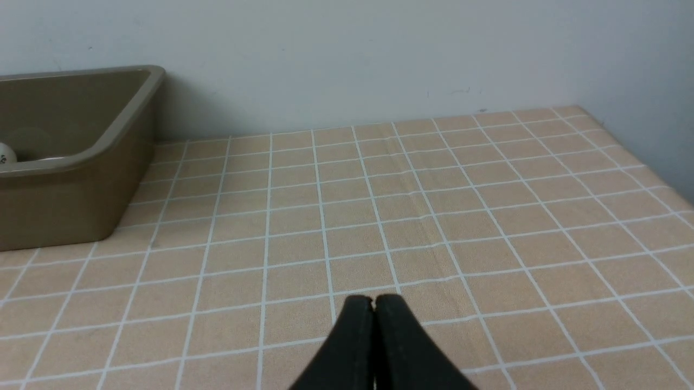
Q1. between pixel <247, 69> and pixel <434, 295> which is further from camera
Reply in plain English.
A1. My answer is pixel <247, 69>.

Q2. The box at <71, 184>: less than 7.5 inches from camera? Yes or no?
A2. no

Q3. From the camera, how far is pixel <188, 345>? A rough figure will do. Reply in plain English.
A3. Maybe 13 inches.

Q4. Give the depth of pixel <500, 278> relative to the camera. A rough figure will do. Reply in plain English.
A4. I'd estimate 14 inches.

Q5. What distance separates pixel <24, 296> from the camera? A rough figure will do. Reply in plain English.
A5. Roughly 14 inches from the viewpoint.

Q6. Say the depth of pixel <102, 186>. A rough figure will do. Reply in plain English.
A6. Pixel <102, 186> sits about 16 inches away.

